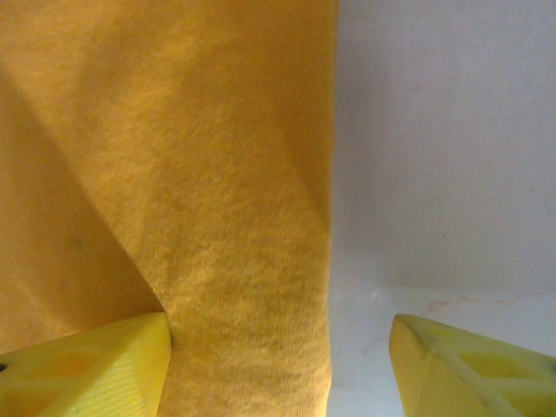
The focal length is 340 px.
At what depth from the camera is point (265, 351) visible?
0.094 m

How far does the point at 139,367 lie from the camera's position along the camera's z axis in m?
0.077

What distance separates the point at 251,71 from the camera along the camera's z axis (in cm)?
8.5

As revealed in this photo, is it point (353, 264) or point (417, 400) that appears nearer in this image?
point (417, 400)

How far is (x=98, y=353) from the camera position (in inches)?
2.79

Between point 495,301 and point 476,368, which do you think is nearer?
point 476,368

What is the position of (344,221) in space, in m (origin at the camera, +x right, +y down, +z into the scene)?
(0.020, 0.004, 0.102)

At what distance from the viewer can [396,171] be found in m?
0.095

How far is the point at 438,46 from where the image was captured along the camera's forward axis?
83 mm

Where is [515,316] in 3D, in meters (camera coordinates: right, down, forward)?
(0.073, 0.033, 0.103)

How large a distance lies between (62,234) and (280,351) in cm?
7.0

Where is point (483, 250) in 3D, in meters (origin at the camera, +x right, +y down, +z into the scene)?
(0.060, 0.012, 0.098)

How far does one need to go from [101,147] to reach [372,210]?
7.7cm

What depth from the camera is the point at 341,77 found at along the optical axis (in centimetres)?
8.9

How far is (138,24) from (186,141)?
3.2cm

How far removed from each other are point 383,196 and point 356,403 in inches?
3.08

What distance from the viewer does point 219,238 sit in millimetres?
88

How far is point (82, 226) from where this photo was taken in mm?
96

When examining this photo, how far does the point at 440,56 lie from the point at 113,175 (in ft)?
0.293

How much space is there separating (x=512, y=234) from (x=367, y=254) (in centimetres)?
4.0
